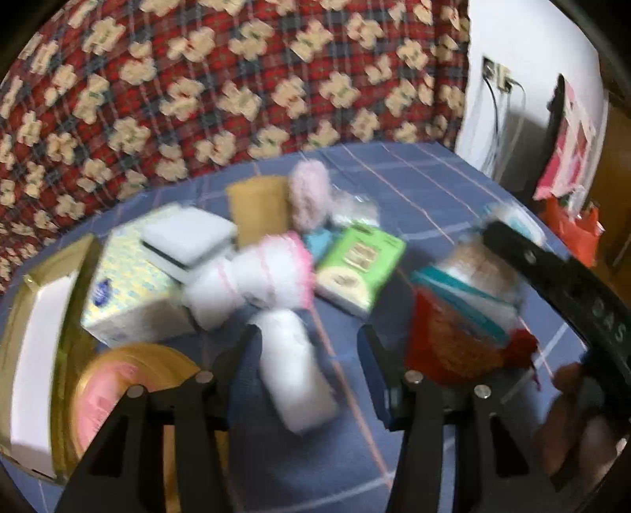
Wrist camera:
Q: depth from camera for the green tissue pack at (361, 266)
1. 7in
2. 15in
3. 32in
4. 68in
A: 1.
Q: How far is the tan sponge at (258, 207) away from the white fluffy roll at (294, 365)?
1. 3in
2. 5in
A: 2.
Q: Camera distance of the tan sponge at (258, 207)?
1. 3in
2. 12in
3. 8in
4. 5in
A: 3.
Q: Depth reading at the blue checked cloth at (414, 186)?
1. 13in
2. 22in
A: 1.
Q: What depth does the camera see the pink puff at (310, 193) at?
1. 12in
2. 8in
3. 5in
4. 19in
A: 2.
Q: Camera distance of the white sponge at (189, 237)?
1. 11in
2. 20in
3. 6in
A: 3.
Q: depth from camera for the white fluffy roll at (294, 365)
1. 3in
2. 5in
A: 2.
